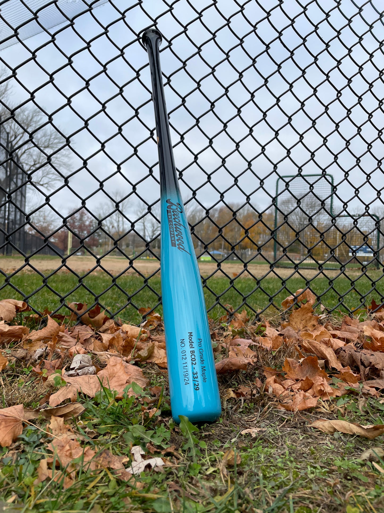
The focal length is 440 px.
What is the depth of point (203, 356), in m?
0.855
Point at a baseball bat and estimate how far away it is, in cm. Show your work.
Position in the image: (179, 278)
Endpoints: (151, 28), (197, 419)
Span in pixels = √((197 − 151)² + (419 − 28)²) = 394 px
True span ≈ 81.0 cm
Distance = focal length × true span ÷ span in pixels = 440 × 81.0 ÷ 394 = 90.5 cm
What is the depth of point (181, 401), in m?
0.815
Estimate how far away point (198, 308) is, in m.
0.906
